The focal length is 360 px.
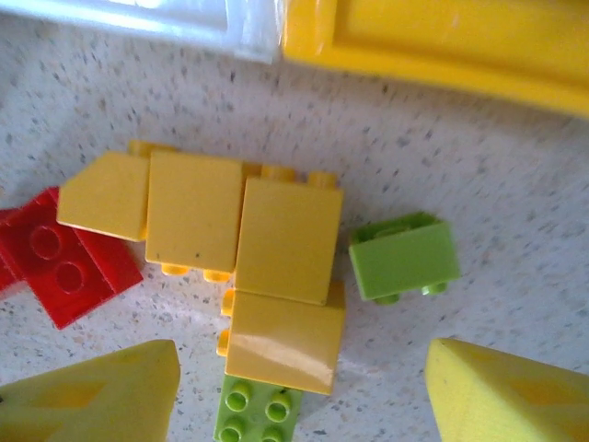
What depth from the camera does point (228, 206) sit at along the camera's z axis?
11.8cm

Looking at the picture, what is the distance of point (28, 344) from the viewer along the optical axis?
0.171 metres

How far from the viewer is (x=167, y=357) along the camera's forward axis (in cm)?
8.6

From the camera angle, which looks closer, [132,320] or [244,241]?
[244,241]

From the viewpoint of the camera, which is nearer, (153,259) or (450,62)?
(450,62)

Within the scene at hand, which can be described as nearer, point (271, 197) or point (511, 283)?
point (271, 197)

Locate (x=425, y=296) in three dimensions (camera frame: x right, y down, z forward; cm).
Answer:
(5.3, 2.9, 14.6)

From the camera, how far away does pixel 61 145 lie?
15.5cm

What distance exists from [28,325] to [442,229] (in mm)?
188

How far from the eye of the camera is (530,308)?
142mm

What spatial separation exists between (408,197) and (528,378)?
8.3cm

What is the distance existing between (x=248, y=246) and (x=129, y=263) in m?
0.062

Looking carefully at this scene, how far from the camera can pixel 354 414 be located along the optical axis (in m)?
0.157

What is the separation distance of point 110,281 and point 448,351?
0.118 meters

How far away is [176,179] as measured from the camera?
0.119 m

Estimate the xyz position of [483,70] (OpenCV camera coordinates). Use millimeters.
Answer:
(53, -44, 101)

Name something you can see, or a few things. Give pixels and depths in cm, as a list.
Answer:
- loose legos (277, 239): 11.7 cm

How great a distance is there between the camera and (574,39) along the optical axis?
9.1 centimetres
